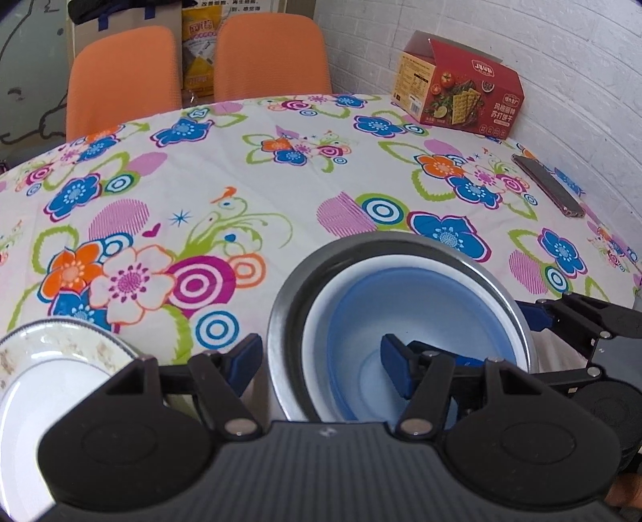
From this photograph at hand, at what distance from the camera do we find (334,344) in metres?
0.135

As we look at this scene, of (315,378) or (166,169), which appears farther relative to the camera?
(166,169)

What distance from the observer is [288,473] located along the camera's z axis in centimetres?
4.6

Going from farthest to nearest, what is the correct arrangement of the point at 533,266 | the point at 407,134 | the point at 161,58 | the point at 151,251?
the point at 161,58, the point at 407,134, the point at 533,266, the point at 151,251

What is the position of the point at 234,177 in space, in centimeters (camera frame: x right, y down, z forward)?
(-9.6, -8.8, 27.6)

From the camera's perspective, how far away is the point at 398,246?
0.162 metres

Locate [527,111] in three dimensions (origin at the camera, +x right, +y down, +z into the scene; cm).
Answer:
(41.0, -32.5, 46.3)

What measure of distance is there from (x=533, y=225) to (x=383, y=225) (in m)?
0.215

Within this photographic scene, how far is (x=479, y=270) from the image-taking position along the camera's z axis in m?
0.161

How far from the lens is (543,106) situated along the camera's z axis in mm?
424

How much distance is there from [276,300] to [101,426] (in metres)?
0.098

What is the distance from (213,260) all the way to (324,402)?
138mm

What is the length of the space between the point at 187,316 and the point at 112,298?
0.206 feet

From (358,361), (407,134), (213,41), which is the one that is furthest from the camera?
(213,41)

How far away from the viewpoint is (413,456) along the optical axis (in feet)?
0.166

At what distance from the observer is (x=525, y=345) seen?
13.3cm

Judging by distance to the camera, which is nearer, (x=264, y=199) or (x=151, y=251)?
(x=151, y=251)

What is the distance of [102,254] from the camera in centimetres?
19.0

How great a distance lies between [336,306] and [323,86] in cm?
93.5

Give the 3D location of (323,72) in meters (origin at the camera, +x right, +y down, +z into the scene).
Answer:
(-0.027, -0.631, 0.823)

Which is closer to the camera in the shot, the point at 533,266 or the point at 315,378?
the point at 315,378

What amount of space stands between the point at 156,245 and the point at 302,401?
171 mm

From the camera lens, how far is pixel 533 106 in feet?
1.458
